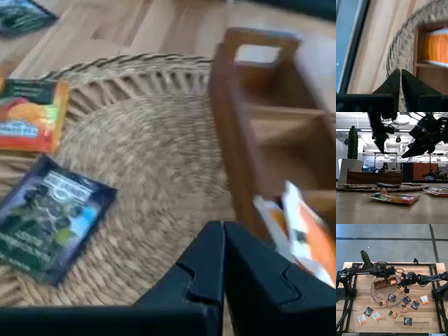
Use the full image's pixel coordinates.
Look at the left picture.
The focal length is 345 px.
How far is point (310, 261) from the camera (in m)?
0.179
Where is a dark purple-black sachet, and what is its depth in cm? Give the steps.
Location: (43, 219)
Edge pixels: (10, 264), (69, 170)
Span in the image = sqrt((69 - 10)^2 + (264 - 170)^2) = 111 px
Physical span ≈ 7.1 cm
Distance from the camera = focal length * physical span / span in the image = 345 * 7.1 / 111 = 22.1 cm
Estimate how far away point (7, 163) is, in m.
0.241
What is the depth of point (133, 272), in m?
0.208
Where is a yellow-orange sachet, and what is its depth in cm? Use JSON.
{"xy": [16, 112], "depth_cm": 26.2}
